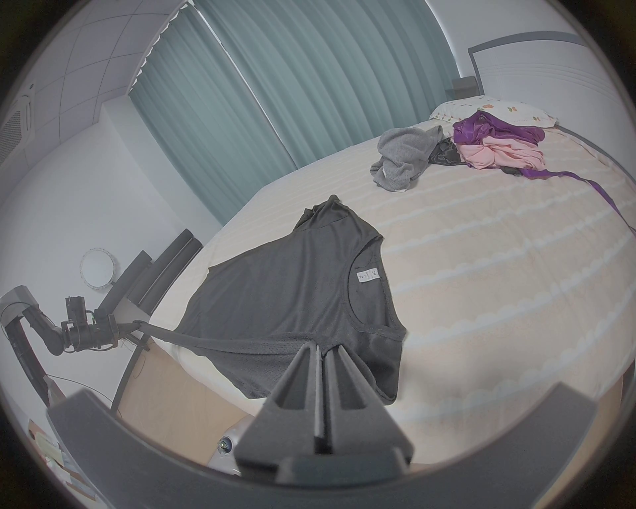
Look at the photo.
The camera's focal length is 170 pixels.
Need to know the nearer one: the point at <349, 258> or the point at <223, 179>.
point at <349, 258>

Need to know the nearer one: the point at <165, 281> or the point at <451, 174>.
point at <451, 174>

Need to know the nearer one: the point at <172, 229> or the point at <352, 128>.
point at <352, 128>

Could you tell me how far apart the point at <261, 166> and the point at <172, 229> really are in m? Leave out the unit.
1.50

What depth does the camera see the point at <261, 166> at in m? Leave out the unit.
1.70

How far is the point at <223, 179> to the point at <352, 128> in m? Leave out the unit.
1.66

